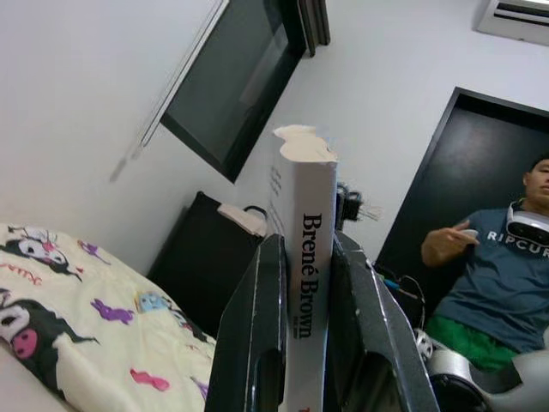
Input: For this image, determine the depth of the surface at <303, 387>. (Unit: centimetres)
Output: Around 10 cm
Input: Which is nearest the camera out of the surface at <392, 339> and the surface at <57, 33>?
Output: The surface at <392, 339>
Input: What depth does the camera see the surface at <187, 398> at in centimetres?
Output: Around 59 cm
Input: Tell me the distance from the viewpoint to the surface at <88, 21>. (Unit: centimetres)
Output: Around 92 cm
Input: how far between the surface at <230, 313> and the surface at <187, 398>
(Unit: centimetres)
Output: Around 62 cm
Input: What's the distance to the surface at <230, 313> from the camera position in centimetres?
Output: Around 7 cm
